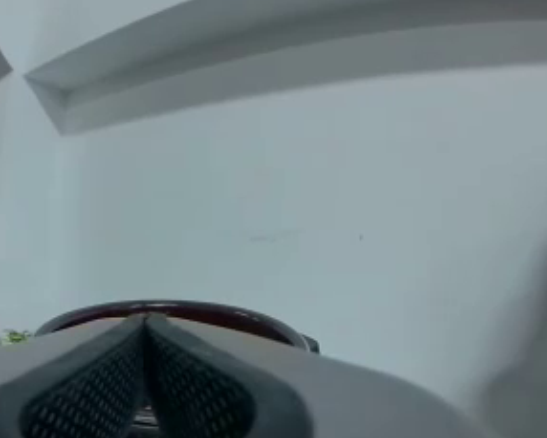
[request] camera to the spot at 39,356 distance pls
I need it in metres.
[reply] The depth is 0.063 m.
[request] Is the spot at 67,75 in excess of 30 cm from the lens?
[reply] Yes
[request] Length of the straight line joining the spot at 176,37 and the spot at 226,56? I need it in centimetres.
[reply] 11.6 cm
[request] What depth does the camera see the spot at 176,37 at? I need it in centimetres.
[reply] 51.1 cm from the camera.
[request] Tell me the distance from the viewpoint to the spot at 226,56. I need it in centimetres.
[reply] I'd estimate 56.4 cm.
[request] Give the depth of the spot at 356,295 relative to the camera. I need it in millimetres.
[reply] Close to 532 mm.
